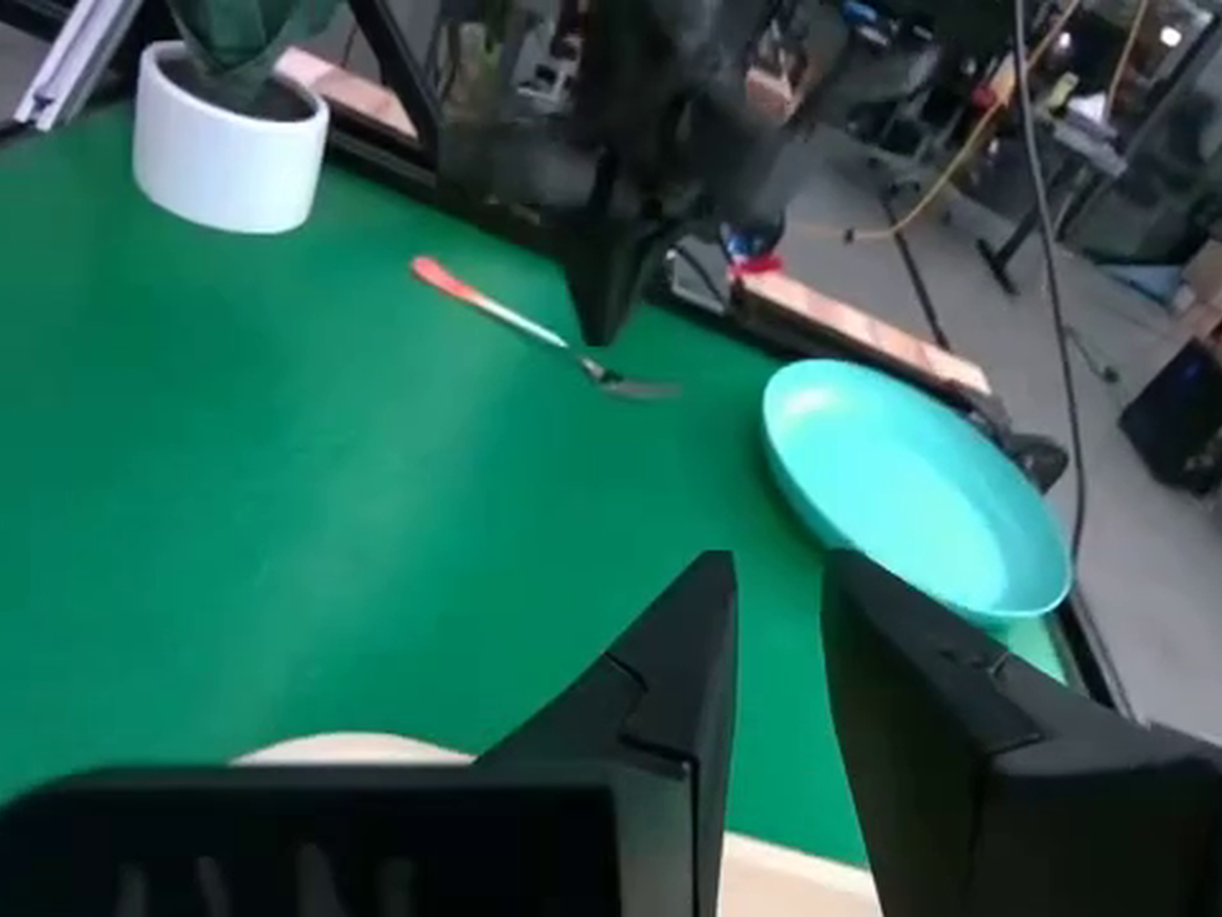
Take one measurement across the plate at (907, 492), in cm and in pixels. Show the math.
Real size ≈ 23.4 cm
Edges: (764, 413), (1071, 569)
Apparent size = √((1071 - 764)² + (569 - 413)²) = 344 px
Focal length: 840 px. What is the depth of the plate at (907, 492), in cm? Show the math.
Depth = focal length · real size / apparent size = 840 · 23.4 / 344 = 57.1 cm
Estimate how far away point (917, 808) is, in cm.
7.6
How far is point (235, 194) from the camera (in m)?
0.468
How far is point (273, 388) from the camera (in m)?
0.407
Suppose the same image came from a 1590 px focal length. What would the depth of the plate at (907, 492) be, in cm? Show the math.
Depth = focal length · real size / apparent size = 1590 · 23.4 / 344 = 108.2 cm
